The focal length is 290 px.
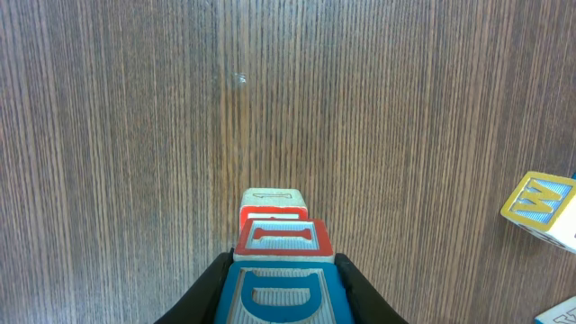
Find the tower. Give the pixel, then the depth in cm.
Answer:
(281,238), 9.0 cm

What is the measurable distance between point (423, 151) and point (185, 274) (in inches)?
5.82

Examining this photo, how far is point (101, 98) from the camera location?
141 millimetres

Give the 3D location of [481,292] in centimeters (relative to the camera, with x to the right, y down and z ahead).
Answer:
(12.2, 8.1, 18.0)

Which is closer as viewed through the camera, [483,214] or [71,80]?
[71,80]

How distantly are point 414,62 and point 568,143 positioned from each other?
105mm

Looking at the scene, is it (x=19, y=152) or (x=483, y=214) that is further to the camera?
(x=483, y=214)

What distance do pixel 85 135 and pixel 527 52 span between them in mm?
234

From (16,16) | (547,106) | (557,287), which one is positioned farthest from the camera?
(557,287)

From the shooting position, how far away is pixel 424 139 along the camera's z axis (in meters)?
0.159

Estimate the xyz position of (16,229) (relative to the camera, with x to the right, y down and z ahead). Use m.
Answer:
(-0.139, 0.036, 0.149)

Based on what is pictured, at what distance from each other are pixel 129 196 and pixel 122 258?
1.40 inches

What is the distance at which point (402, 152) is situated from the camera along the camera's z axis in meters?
0.159

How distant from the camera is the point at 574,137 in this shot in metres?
0.166

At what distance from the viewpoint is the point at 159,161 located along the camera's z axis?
0.489 feet

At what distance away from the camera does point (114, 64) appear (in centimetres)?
13.9

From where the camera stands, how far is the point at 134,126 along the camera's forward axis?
0.475 feet

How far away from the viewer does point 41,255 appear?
0.502ft
